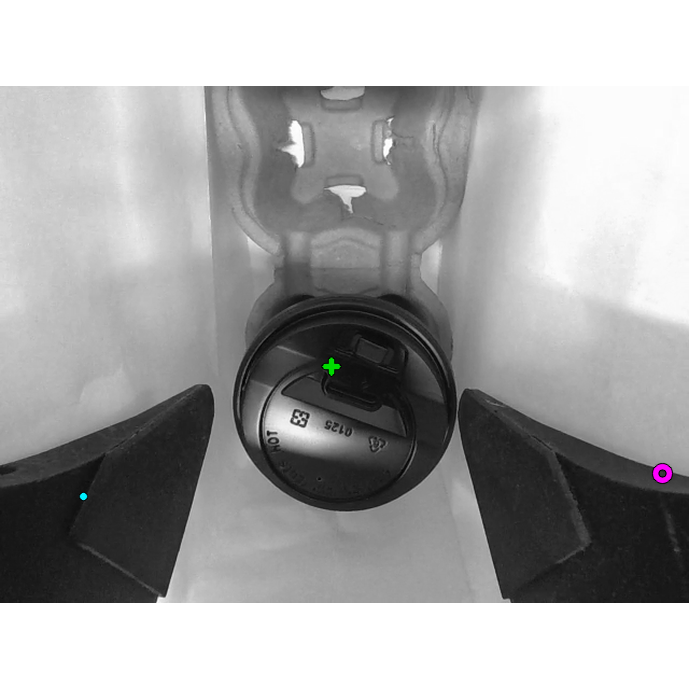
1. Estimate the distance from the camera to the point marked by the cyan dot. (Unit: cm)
~7.4 centimeters
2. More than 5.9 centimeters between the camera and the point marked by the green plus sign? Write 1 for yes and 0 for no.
1
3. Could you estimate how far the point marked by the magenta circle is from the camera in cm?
~7.2 centimeters
